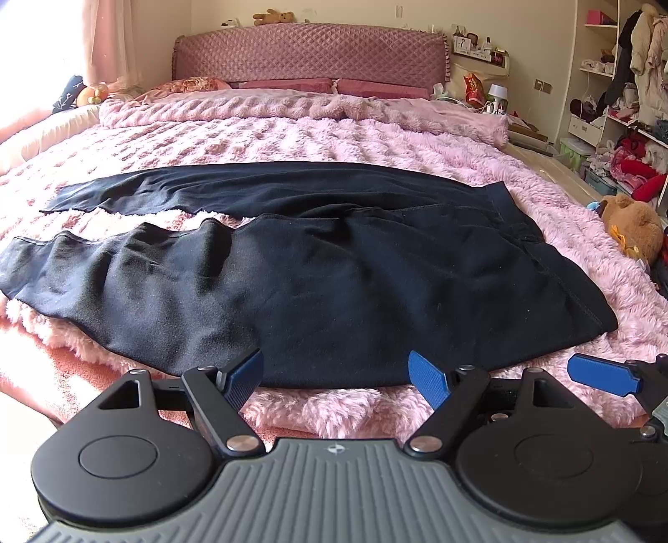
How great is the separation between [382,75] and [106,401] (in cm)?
216.5

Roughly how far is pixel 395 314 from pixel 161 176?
509 mm

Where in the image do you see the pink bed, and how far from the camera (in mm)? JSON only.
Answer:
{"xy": [334, 138], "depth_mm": 659}

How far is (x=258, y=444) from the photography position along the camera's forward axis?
0.202 ft

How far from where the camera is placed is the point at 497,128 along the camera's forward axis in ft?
2.810

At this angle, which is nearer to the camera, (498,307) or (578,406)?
(578,406)

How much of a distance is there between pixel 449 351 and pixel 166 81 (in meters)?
2.550

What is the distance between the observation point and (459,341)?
0.248 meters

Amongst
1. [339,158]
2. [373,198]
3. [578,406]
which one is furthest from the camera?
[339,158]

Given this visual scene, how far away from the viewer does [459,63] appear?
1.614 meters

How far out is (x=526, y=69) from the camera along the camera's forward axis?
1637 millimetres

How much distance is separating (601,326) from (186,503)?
36.4 cm

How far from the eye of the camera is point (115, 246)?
33.0 cm

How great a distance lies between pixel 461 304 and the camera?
10.84 inches

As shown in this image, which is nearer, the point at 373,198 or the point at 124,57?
the point at 373,198

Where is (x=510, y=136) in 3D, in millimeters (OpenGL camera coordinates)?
(842, 691, -1235)

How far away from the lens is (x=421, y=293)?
28.7 centimetres

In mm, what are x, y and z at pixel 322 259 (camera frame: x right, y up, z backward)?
(-16, 20, -325)
